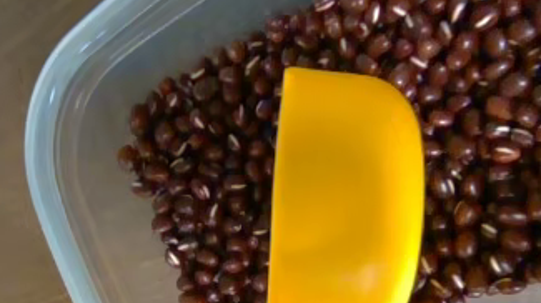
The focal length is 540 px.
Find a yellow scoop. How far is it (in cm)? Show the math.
Location: (348, 172)
Edge pixels: (272, 227), (420, 236)
Size in the image = sqrt((420 - 272)^2 + (236 - 227)^2) = 148 px
True size ≈ 3.0 cm
Depth = focal length * true size / size in the image = 540 * 3.0 / 148 = 10.9 cm
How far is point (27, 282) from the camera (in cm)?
25.3
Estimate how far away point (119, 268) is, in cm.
15.3
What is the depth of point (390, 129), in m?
0.11
